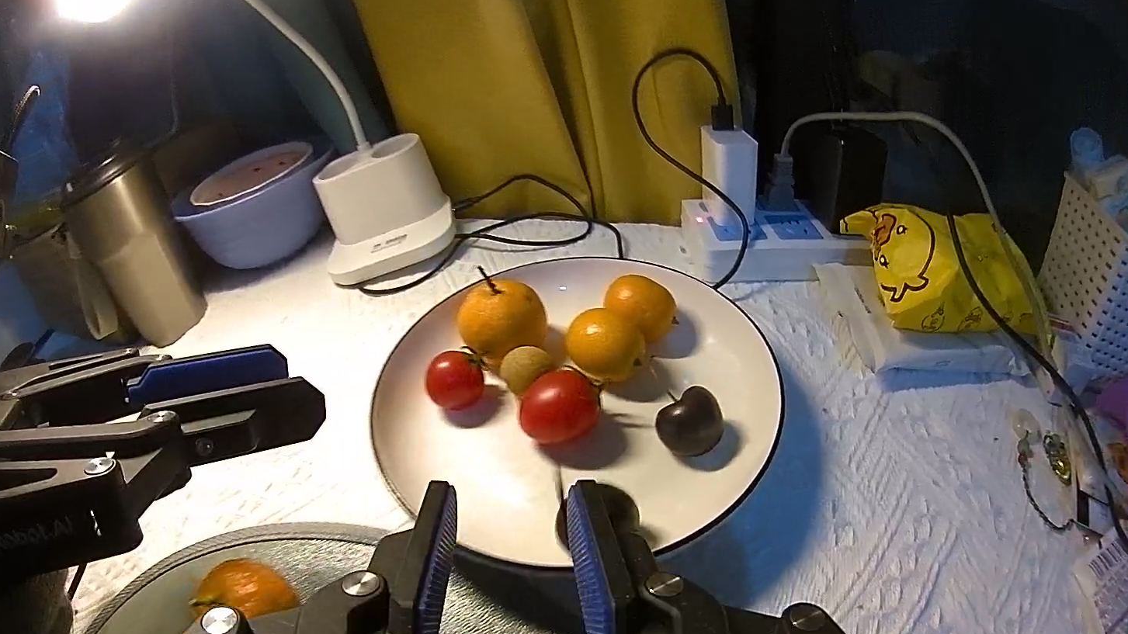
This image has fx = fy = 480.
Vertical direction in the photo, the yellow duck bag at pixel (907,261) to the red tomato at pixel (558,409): down.
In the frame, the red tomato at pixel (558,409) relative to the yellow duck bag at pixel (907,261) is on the left.
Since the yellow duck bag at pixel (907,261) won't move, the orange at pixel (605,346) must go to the right in the image to meet it.
